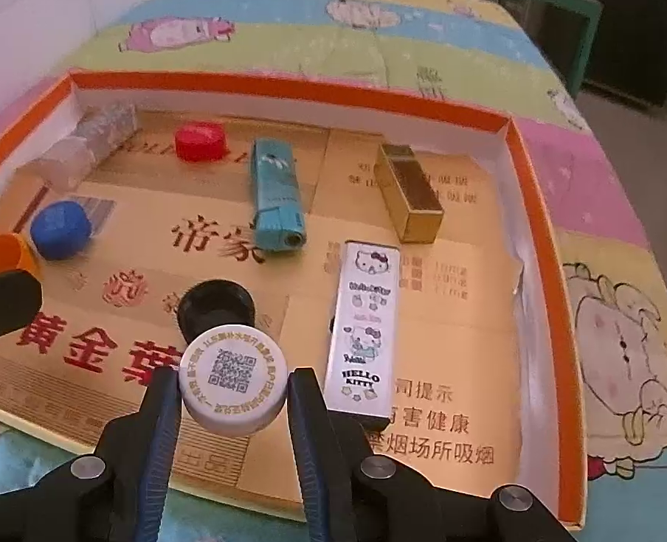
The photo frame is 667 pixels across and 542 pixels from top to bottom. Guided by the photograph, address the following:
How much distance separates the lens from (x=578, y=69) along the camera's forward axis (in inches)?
33.62

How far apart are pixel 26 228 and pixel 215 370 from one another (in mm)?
160

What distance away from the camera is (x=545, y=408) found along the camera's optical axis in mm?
160

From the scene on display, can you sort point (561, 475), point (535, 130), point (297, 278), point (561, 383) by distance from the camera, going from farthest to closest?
point (535, 130) → point (297, 278) → point (561, 383) → point (561, 475)

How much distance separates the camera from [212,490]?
0.419 ft

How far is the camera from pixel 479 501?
0.076m

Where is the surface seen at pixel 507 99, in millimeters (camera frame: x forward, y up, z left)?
(350, 141, -154)

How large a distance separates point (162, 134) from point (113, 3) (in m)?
0.335

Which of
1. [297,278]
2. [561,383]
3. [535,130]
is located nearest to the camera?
[561,383]

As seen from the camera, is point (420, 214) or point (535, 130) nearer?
point (420, 214)

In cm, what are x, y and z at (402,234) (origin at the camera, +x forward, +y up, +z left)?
(21.6, 1.7, -3.3)

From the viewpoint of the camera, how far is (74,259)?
0.628 ft

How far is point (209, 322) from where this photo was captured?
0.561ft

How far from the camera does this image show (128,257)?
19.5 cm

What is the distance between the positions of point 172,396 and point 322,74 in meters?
0.300

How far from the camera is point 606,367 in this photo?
0.189 m

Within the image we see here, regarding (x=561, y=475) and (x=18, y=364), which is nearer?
(x=561, y=475)

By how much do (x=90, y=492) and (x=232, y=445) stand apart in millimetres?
91

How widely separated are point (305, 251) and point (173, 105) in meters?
0.154

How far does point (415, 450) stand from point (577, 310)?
0.382 ft

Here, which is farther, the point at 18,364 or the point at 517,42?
the point at 517,42

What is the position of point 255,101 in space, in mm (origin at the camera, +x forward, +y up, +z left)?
(272, 108, 46)

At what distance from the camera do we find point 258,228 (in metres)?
0.194
